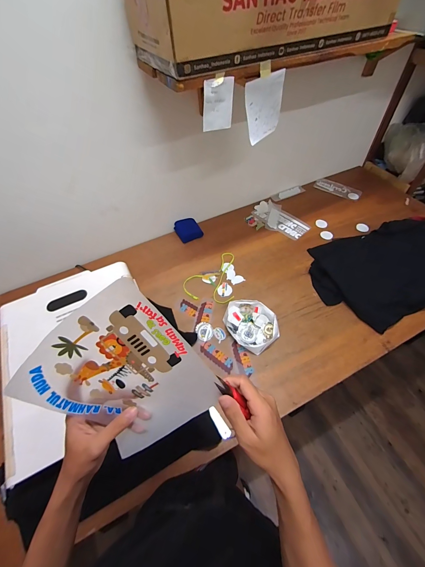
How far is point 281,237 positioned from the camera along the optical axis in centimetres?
117.7

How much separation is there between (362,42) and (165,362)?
0.94 meters

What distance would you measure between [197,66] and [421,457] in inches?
78.48

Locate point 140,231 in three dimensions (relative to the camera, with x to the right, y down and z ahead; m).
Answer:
(-0.335, -0.240, 1.159)

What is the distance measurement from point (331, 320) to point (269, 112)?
0.70m

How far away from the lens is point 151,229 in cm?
117.6

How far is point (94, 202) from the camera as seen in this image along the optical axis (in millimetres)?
1007

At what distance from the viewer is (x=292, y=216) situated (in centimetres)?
127.4

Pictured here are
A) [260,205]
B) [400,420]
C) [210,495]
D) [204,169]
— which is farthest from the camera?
[400,420]

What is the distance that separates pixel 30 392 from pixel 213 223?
107.6cm

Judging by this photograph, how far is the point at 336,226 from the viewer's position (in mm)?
1236

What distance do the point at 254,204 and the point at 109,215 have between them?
0.73m

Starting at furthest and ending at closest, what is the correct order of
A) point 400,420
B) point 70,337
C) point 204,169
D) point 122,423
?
point 400,420 → point 204,169 → point 122,423 → point 70,337

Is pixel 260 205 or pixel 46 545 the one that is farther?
pixel 260 205

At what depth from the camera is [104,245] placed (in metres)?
1.14

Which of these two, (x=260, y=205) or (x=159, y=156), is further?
(x=260, y=205)

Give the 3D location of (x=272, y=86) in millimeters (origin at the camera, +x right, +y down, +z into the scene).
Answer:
(151, -500, 636)

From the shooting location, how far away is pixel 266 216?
4.167 feet

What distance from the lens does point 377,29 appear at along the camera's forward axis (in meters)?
0.66

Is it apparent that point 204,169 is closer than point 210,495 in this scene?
No

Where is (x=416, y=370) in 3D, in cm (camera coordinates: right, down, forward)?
(131.0, 56.0, 160.7)

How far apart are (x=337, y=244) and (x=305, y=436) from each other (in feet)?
3.40

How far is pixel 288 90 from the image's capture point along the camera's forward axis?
3.540 ft
